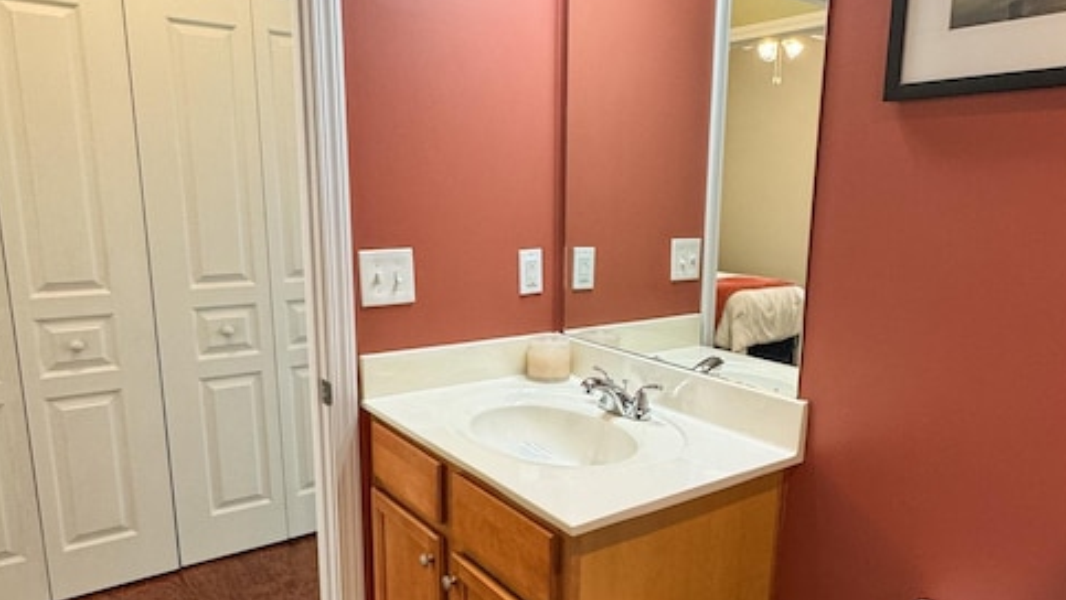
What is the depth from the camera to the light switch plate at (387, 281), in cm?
162.0
